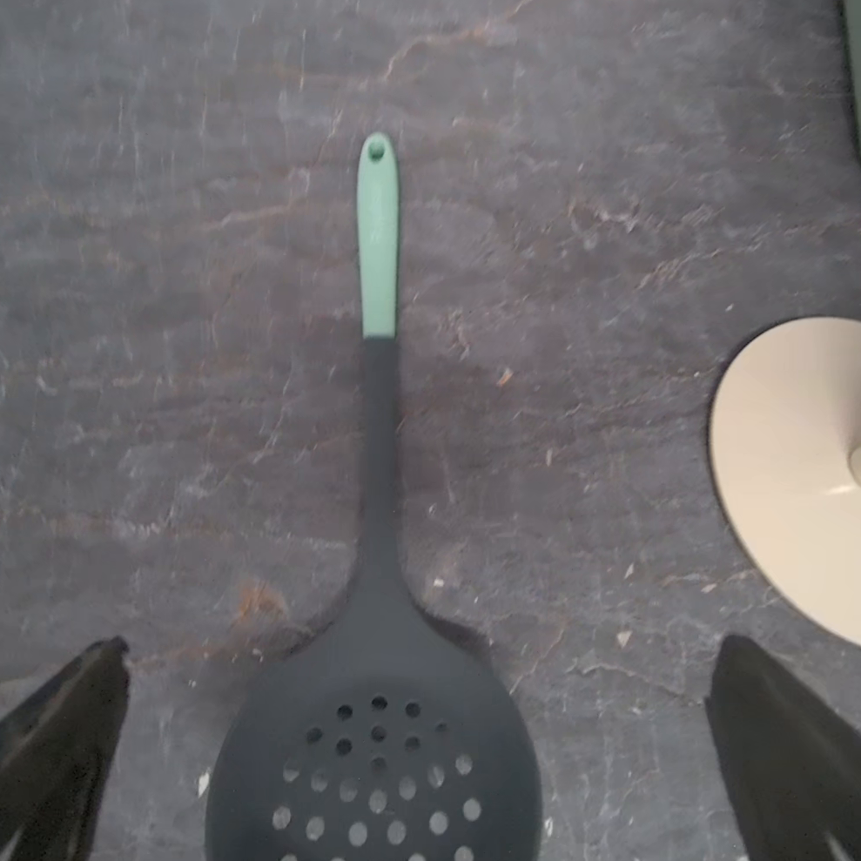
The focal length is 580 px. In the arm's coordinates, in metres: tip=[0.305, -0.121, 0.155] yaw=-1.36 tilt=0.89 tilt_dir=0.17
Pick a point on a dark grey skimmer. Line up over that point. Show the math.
Dark grey skimmer: pixel (380, 783)
Going straight down, the gripper lands at: (398, 649)
Gap right in the image ≈ -0.006 m
Gap up in the image ≈ -0.039 m
Image right, in the arm's axes = (cos(yaw), sin(yaw)) = (cos(-1.36), sin(-1.36)) = (0.209, -0.978)
Image up, in the arm's axes = (-sin(yaw), cos(yaw)) = (0.978, 0.209)
Move = gap right · image right + gap up · image up = -0.006 · (0.209, -0.978) + (-0.039) · (0.978, 0.209) = (-0.039, -0.002) m
Target = tip + move = (0.305, -0.121) + (-0.039, -0.002) = (0.266, -0.123) m
Distance to move = √((-0.039)² + (-0.002)²) = 0.039 m
Lined up already (within 0.02 m)? 0.039 ≥ 0.02, so no
